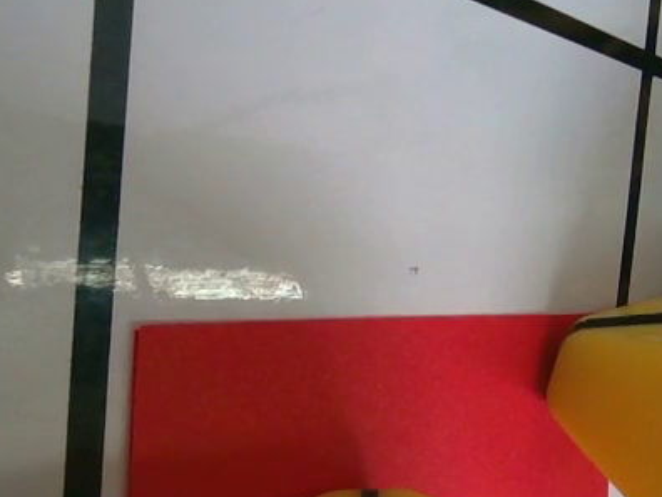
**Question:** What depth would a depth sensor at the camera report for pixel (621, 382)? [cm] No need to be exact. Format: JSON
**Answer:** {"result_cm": 10}

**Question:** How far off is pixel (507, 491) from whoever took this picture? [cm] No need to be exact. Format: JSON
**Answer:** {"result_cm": 11}

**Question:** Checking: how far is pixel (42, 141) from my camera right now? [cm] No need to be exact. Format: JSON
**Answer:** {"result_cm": 7}

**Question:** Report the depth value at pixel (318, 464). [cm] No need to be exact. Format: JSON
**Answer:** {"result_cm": 9}

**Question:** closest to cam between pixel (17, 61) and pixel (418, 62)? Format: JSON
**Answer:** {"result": "pixel (17, 61)"}

